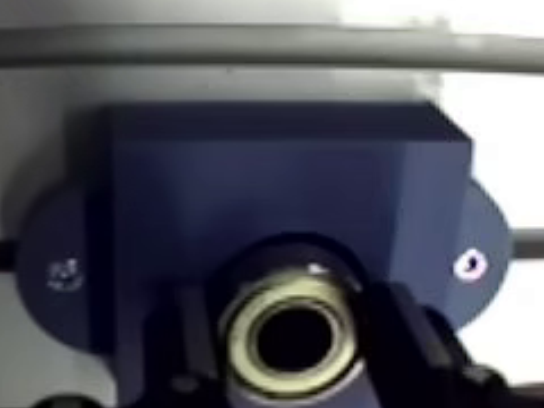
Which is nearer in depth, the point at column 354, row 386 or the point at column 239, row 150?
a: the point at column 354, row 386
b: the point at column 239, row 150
b
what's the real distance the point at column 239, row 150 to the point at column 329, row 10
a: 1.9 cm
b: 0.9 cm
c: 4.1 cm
c
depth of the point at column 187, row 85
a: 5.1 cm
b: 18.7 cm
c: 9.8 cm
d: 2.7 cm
b
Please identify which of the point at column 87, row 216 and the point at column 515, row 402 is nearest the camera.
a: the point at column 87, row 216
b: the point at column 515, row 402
b
